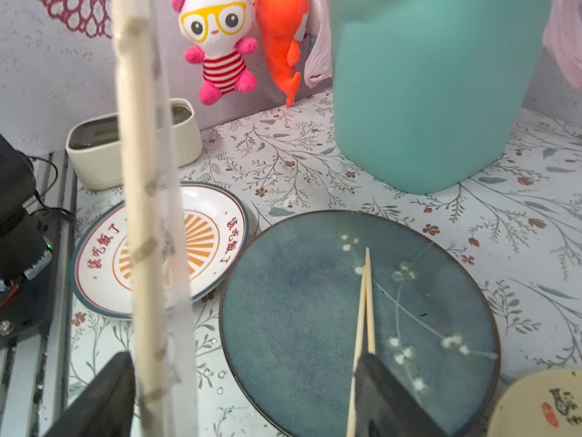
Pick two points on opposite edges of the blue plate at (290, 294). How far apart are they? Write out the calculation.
Physical size: about 20.8 cm
Edges: (225, 352), (488, 306)
Apparent size = sqrt((488 - 225)^2 + (352 - 306)^2) = 267 px
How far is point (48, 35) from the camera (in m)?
0.566
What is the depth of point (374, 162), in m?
0.437
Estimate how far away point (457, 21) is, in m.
0.291
